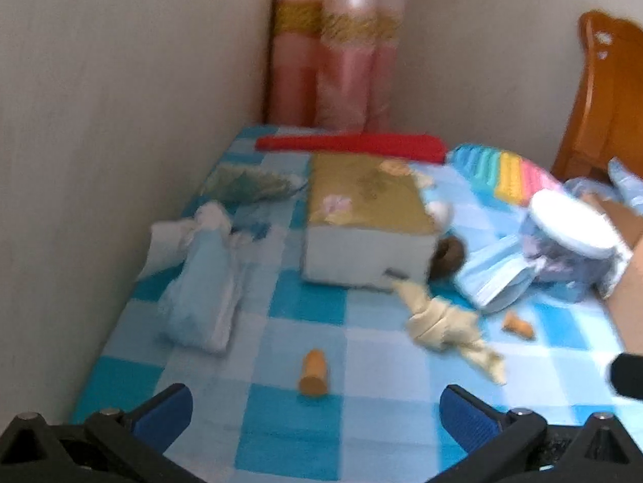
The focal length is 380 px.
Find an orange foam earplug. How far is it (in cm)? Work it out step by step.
Pixel: (314, 370)
Endpoints: (313, 349), (313, 397)
Size in the image = 397 - 349 = 48 px
Physical size: about 3.0 cm
Depth = focal length * physical size / size in the image = 380 * 3.0 / 48 = 23.8 cm
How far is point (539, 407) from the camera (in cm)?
22.5
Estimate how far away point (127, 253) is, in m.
0.258
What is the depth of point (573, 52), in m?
0.869
